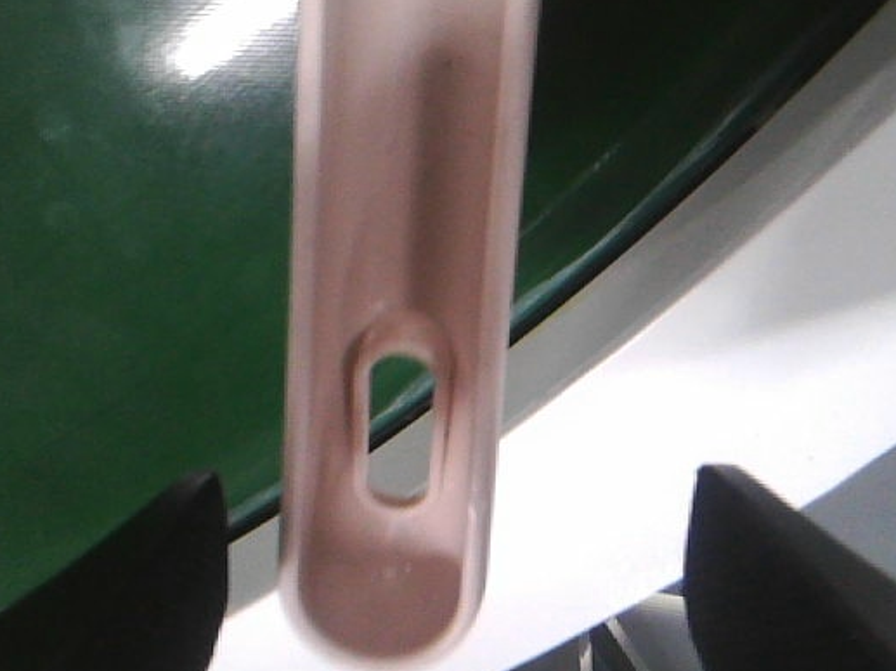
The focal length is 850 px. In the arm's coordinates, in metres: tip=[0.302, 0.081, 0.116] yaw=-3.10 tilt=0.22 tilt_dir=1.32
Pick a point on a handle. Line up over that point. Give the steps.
Handle: at (418, 21)
Spot straight below the gripper: (462, 525)
Gap right in the image ≈ -0.008 m
Gap up in the image ≈ 0.063 m
Image right, in the arm's axes = (cos(yaw), sin(yaw)) = (cos(-3.10), sin(-3.10)) = (-0.999, -0.042)
Image up, in the arm's axes = (-sin(yaw), cos(yaw)) = (0.042, -0.999)
Move = gap right × image right + gap up × image up = -0.008 × (-0.999, -0.042) + 0.063 × (0.042, -0.999) = (0.011, -0.063) m
Goal = tip + move = (0.302, 0.081) + (0.011, -0.063) = (0.313, 0.018) m
Length of the move = √(0.011² + (-0.063)²) = 0.064 m
Lined up already (within 0.02 m)? 0.064 ≥ 0.02, so no
